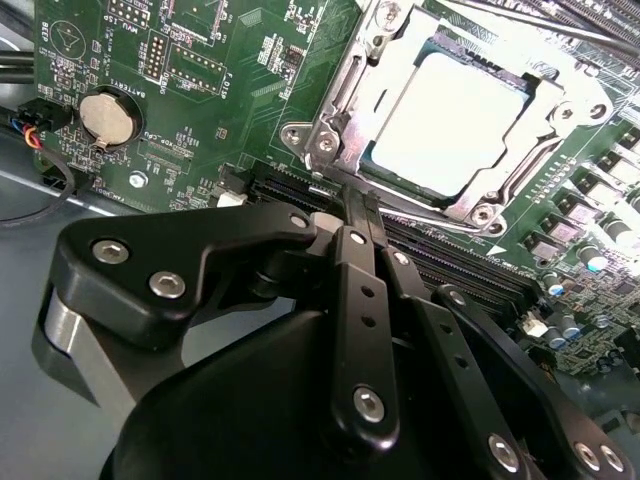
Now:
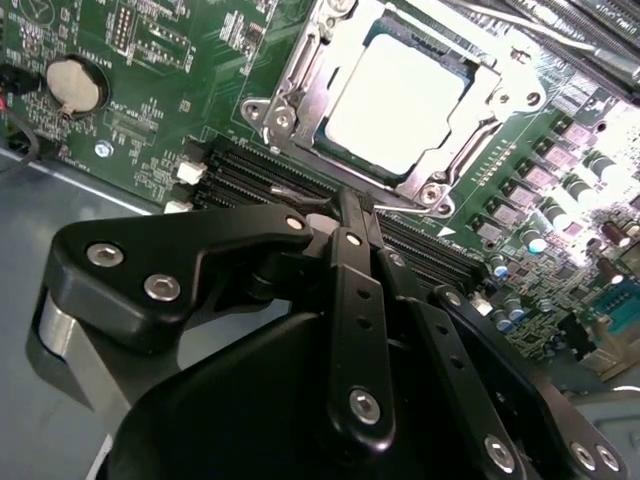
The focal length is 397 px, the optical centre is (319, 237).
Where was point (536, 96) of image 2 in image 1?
[601, 108]
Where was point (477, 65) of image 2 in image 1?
[538, 79]
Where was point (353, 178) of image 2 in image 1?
[399, 200]
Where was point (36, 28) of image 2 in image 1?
[67, 61]
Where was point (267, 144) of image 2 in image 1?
[309, 169]
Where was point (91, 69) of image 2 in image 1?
[124, 101]
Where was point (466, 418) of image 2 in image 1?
on the gripper
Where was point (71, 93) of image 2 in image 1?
[105, 126]
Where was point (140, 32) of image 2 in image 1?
[174, 60]
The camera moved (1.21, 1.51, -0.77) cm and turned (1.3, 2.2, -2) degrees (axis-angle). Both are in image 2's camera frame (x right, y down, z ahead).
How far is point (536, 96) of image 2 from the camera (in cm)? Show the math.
Match in image 1: (601, 108)
Lens distortion: small
Corrected for the turn = (601, 108) rotated by (-1.3, -2.2, 2) degrees = (581, 130)
Parallax in x = 581 - 536 = 45 px
Pixels from centre = 581 - 319 = 262 px
Depth = (focal length * move right - pixels from centre * move ahead) / parallax = (397 * 1.21 - 262 * (-0.77)) / 45 = (480.37 - (-201.74)) / 45 = 682.11 / 45 = 15.2 cm
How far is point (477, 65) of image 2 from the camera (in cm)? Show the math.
Match in image 1: (538, 79)
Lens distortion: small
Corrected for the turn = (538, 79) rotated by (-1.3, -2.2, 2) degrees = (522, 100)
Parallax in x = 522 - 477 = 45 px
Pixels from centre = 522 - 319 = 203 px
Depth = (focal length * move right - pixels from centre * move ahead) / parallax = (397 * 1.21 - 203 * (-0.77)) / 45 = (480.37 - (-156.31)) / 45 = 636.68 / 45 = 14.1 cm
